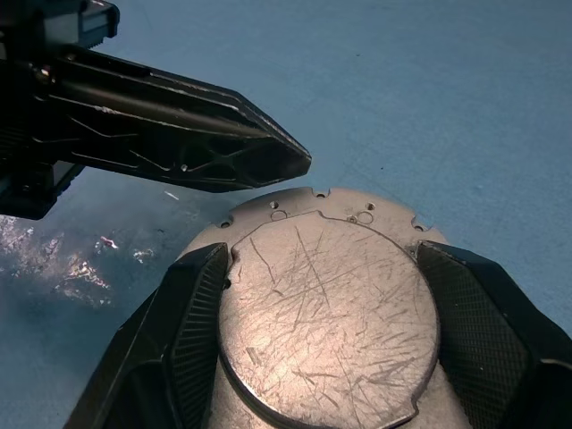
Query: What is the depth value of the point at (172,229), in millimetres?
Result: approx. 165 mm
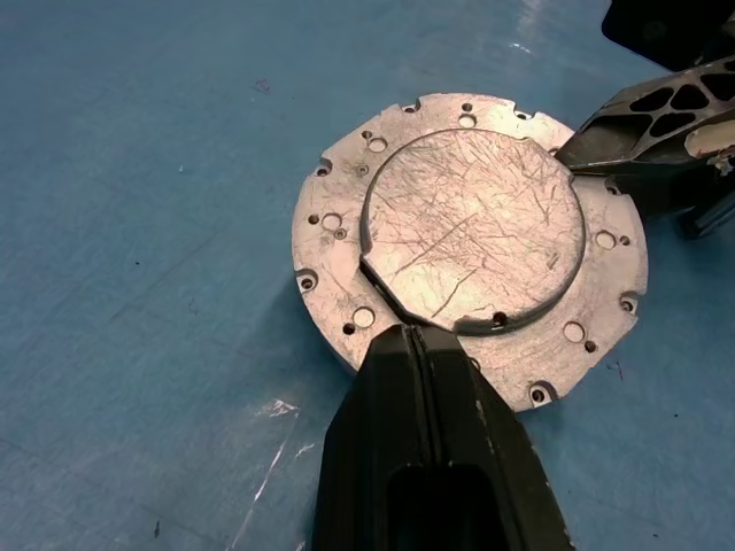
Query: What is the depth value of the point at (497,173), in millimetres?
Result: approx. 122 mm
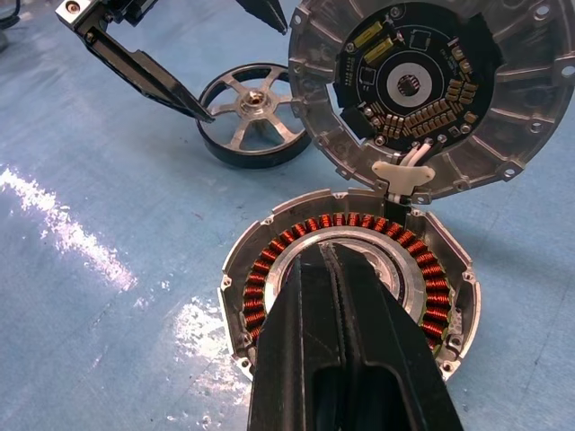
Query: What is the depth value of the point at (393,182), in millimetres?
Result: approx. 152 mm
